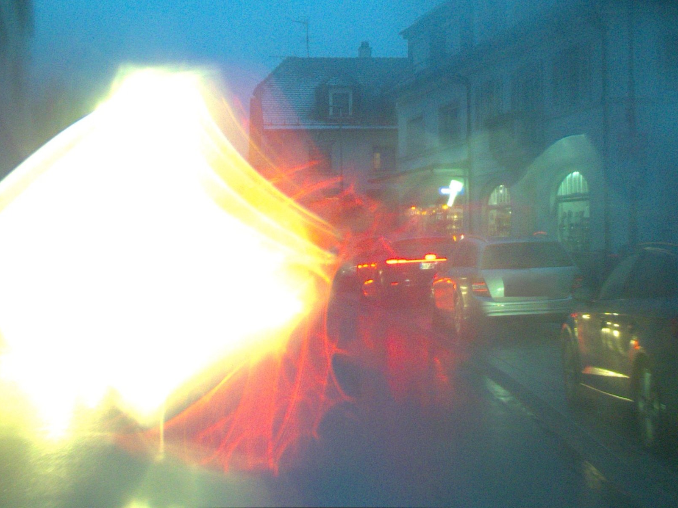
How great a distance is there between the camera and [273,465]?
9463 mm

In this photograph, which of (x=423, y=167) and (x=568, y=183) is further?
(x=423, y=167)

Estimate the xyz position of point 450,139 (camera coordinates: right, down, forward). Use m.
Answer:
(4.07, -4.16, 52.98)

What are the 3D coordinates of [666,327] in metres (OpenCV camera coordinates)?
(2.18, 0.48, 9.70)

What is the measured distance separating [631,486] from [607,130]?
30.2 meters

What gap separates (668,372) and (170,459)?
3.33 meters

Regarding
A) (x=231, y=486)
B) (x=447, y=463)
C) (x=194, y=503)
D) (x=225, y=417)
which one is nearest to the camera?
(x=194, y=503)

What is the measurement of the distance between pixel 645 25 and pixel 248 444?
29126 mm

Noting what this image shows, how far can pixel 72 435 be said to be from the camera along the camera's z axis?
6370cm

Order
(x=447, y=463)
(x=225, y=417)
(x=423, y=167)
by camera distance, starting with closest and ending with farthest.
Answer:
1. (x=447, y=463)
2. (x=225, y=417)
3. (x=423, y=167)

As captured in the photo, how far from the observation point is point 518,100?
1790 inches

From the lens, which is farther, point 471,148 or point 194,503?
point 471,148

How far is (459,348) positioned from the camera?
64.9 feet

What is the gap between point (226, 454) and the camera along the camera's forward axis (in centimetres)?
985

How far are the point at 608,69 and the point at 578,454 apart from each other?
2875 centimetres

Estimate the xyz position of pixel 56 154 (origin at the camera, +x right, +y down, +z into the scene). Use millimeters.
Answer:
(-12416, -4366, 63732)

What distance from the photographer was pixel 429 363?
94.5 ft

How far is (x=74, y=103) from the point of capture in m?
63.7

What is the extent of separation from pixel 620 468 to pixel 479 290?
415 inches

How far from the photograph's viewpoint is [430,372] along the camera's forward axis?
1133 inches

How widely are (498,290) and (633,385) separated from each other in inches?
377

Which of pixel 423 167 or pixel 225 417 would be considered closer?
pixel 225 417

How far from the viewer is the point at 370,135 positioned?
6994cm
